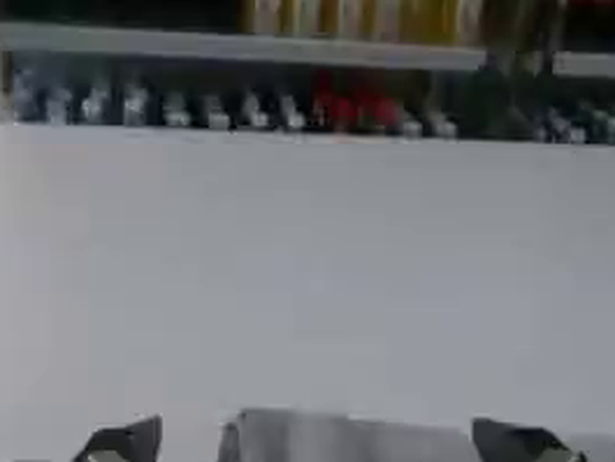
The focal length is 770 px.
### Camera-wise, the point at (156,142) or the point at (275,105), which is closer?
The point at (156,142).

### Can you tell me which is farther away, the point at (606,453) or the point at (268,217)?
The point at (268,217).

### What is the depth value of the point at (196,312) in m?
0.370 meters.

